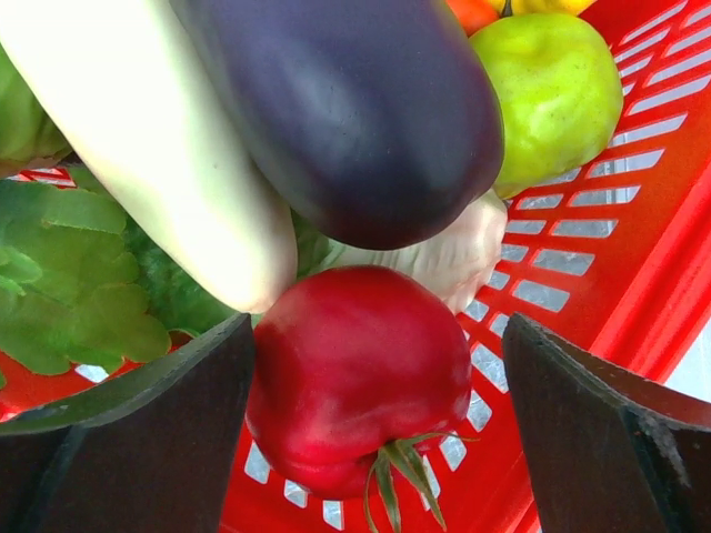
1. Can you see whether the point at column 477, row 363 or the point at column 454, row 188 is farther from the camera?
The point at column 477, row 363
2. Work out how far the point at column 603, row 104 is from the camera's viewpoint. Give it in cm. No need to be exact.
18cm
3. Camera-to-point at column 188, row 48 range? Give it in cm. No need to be exact.
15cm
4. Is the point at column 536, row 317 or is the point at column 406, row 436 the farther one from the camera?
The point at column 536, row 317
5. Camera-to-point at column 471, row 496 range? Give it in cm. No need to be exact.
15cm
6. Between the point at column 536, row 317 and the point at column 188, row 48, how far is it? Give it in cm. No need to be exact.
15cm
